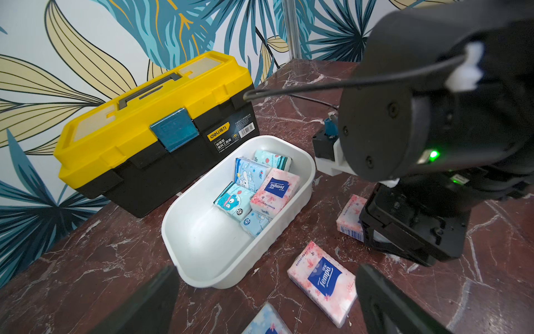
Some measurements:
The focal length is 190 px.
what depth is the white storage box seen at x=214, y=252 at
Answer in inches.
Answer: roughly 12.2 in
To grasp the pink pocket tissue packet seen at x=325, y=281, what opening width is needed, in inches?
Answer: roughly 2.0 in
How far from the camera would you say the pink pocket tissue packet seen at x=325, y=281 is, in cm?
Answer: roughly 22.3 cm
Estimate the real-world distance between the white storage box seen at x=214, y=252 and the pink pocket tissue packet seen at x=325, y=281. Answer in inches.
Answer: roughly 7.1 in
